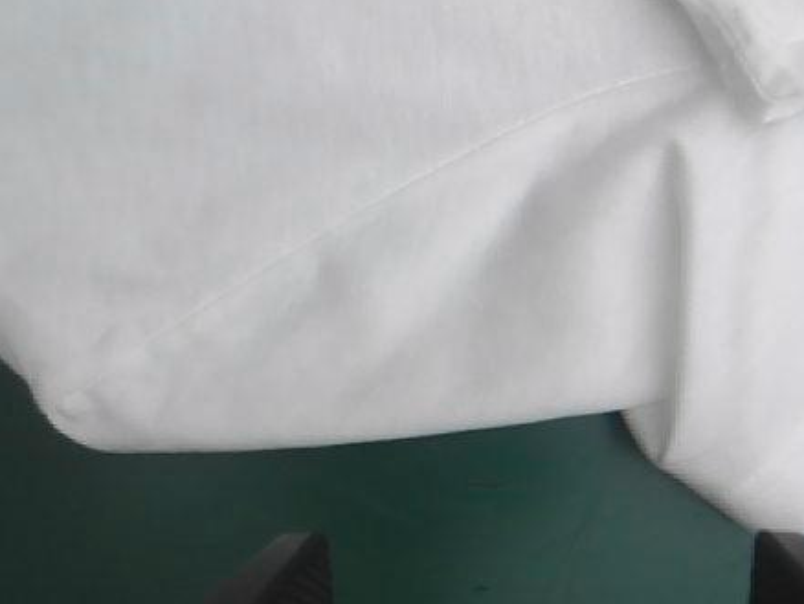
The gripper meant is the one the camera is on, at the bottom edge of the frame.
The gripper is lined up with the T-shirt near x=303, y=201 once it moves 0.05m left and 0.03m up.
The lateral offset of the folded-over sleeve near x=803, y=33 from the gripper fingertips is 0.06m right.
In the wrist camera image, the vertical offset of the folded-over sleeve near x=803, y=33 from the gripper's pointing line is 0.07m up.
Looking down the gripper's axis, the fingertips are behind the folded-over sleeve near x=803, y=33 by 0.12m.
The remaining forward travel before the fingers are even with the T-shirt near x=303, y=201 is 0.11m.
